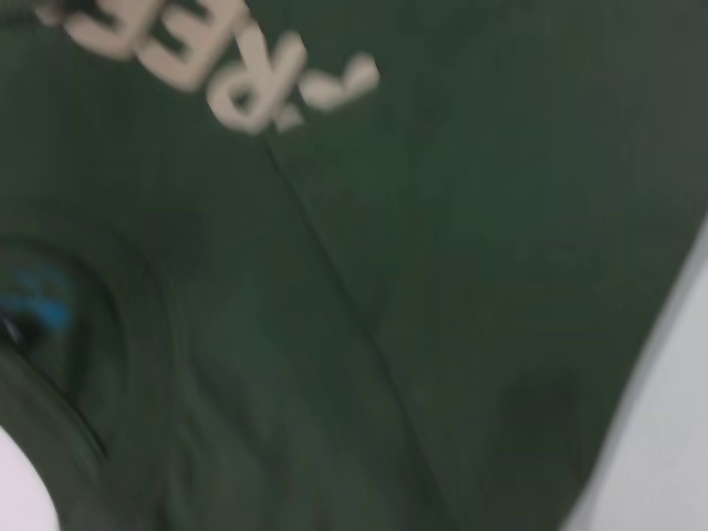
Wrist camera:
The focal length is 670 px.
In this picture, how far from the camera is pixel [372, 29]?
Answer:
32 cm
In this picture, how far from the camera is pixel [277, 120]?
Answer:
31 cm
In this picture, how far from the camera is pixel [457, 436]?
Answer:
27 cm
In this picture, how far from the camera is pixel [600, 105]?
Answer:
29 cm
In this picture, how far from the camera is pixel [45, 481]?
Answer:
28 cm
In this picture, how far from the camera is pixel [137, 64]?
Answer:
33 cm
